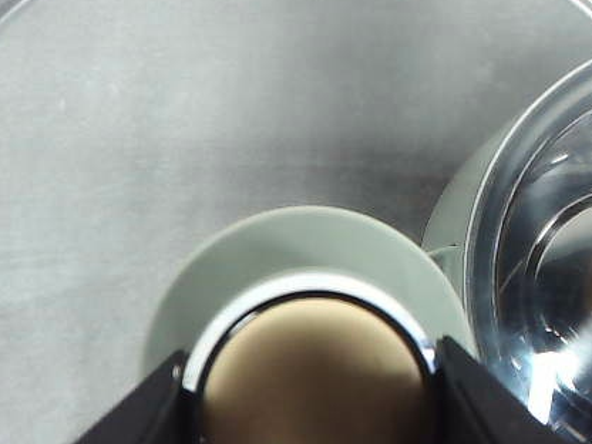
Input: Is point column 221, row 429 or point column 571, row 63 the nearer one?
Output: point column 221, row 429
Input: Is point column 407, row 185 or point column 347, row 302 the nearer one?
Output: point column 347, row 302
Input: Is point column 495, row 289 or point column 231, row 101 the nearer one?
Output: point column 495, row 289
Input: Calculate the distance from point column 571, row 63 to point column 347, row 302.
Output: about 40.4 cm
Input: distance camera point column 54, row 77
Output: about 45.5 cm
